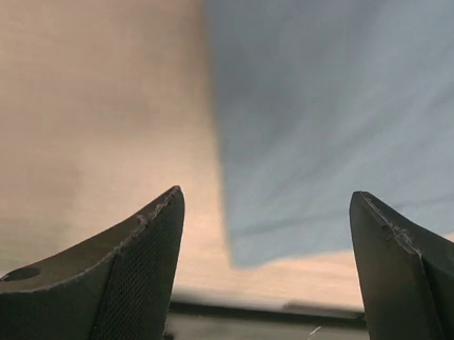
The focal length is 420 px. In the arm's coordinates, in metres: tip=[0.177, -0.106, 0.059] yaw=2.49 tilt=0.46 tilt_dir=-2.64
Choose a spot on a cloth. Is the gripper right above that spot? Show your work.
Cloth: at (412, 46)
Where the gripper would land: (250, 146)
Error right in the image ≈ 0.071 m
Error up in the image ≈ 0.044 m
Image right, in the arm's axes = (cos(yaw), sin(yaw)) = (cos(2.49), sin(2.49)) = (-0.795, 0.606)
Image up, in the arm's axes = (-sin(yaw), cos(yaw)) = (-0.606, -0.795)
Move = error right · image right + error up · image up = 0.071 · (-0.795, 0.606) + 0.044 · (-0.606, -0.795) = (-0.083, 0.008) m
New position = tip + move = (0.177, -0.106) + (-0.083, 0.008) = (0.094, -0.098) m
Length of the move = √((-0.083)² + 0.008²) = 0.083 m
Lined up (within 0.02 m)? 0.083 ≥ 0.02, so no
